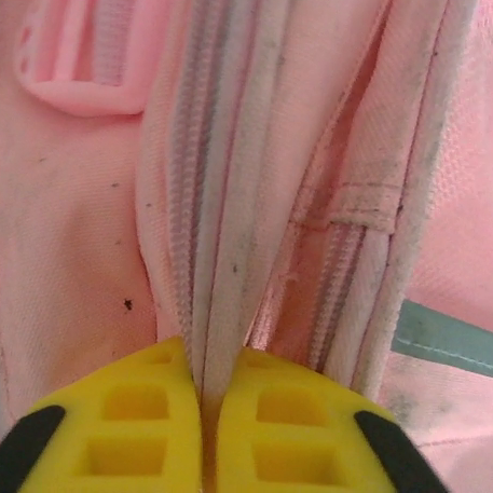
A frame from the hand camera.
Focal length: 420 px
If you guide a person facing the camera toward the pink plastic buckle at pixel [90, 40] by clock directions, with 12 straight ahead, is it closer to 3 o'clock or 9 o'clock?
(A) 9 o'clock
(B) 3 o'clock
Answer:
(B) 3 o'clock
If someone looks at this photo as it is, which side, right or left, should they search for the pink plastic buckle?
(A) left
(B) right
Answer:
(A) left
